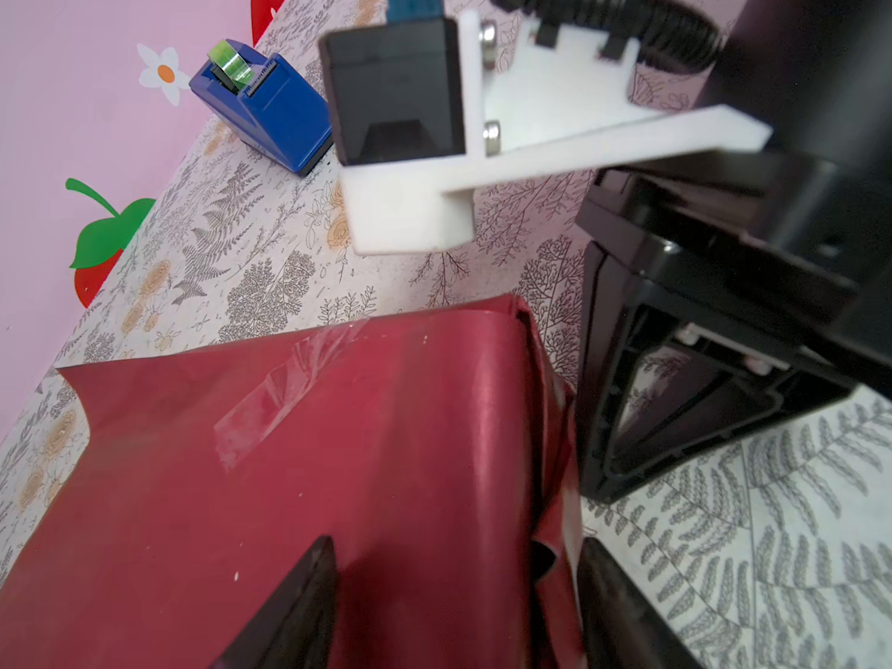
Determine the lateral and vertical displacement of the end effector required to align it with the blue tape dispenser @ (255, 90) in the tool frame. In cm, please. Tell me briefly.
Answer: Go 14.8 cm to the left and 10.1 cm up.
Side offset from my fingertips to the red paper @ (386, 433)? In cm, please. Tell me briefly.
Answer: 1.9 cm to the left, roughly.
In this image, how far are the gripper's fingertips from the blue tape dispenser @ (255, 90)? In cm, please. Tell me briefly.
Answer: The fingertips are 33.4 cm from the blue tape dispenser @ (255, 90).
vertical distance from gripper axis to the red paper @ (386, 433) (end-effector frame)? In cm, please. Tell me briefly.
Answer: Should be 1.3 cm up.
